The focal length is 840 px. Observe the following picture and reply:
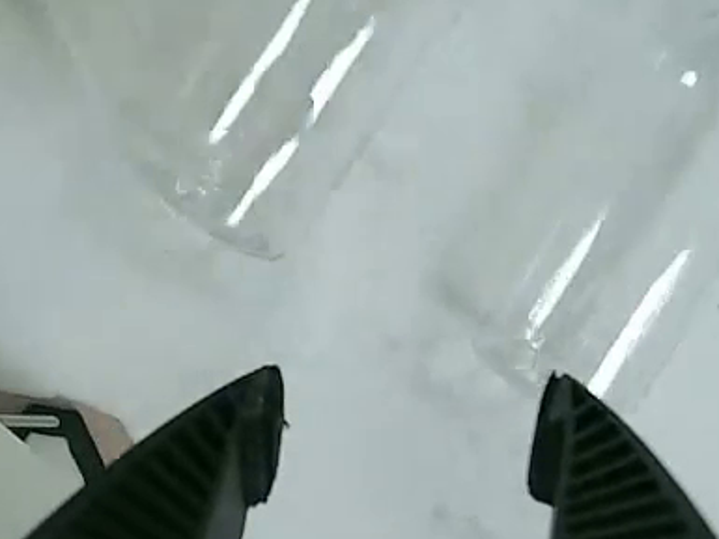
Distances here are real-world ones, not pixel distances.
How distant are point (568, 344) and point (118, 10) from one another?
5.73 inches

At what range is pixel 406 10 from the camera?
20.5cm

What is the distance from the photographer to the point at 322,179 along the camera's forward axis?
0.216m

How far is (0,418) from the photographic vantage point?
223 millimetres

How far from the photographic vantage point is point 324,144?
0.213 meters

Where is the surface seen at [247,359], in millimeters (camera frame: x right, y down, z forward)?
(-31, 25, 230)

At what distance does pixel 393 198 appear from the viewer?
21.9 cm

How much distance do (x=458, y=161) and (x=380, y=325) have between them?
0.049m

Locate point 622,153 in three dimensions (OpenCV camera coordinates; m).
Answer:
(0.068, -0.030, 0.220)

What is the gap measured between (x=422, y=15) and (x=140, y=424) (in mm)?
133

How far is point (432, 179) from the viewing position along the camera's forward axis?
0.218 m

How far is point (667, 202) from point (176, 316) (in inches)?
5.26

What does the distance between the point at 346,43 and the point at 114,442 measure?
0.125m

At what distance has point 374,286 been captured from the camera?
22.6 cm

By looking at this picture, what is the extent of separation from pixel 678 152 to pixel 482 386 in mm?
81

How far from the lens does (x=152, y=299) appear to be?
0.727ft

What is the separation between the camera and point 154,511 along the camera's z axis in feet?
0.322

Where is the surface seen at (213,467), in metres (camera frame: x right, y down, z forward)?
(-0.019, 0.026, 0.108)
